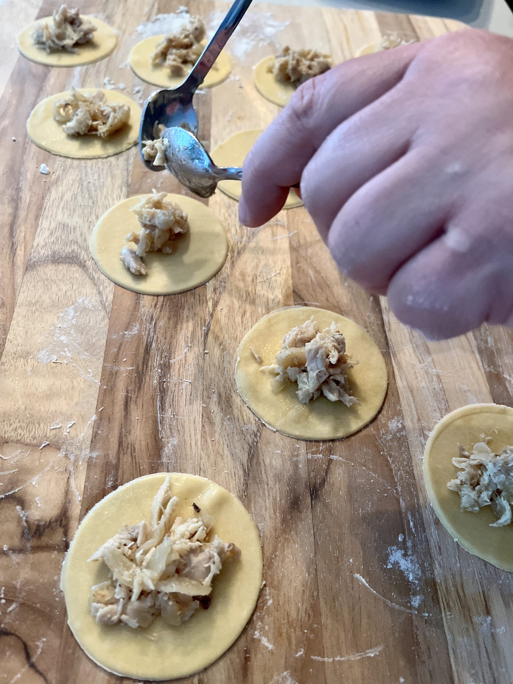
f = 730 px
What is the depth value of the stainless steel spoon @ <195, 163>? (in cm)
36.3 cm
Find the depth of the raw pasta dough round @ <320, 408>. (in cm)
34.3 cm
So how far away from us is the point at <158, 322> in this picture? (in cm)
36.4 cm
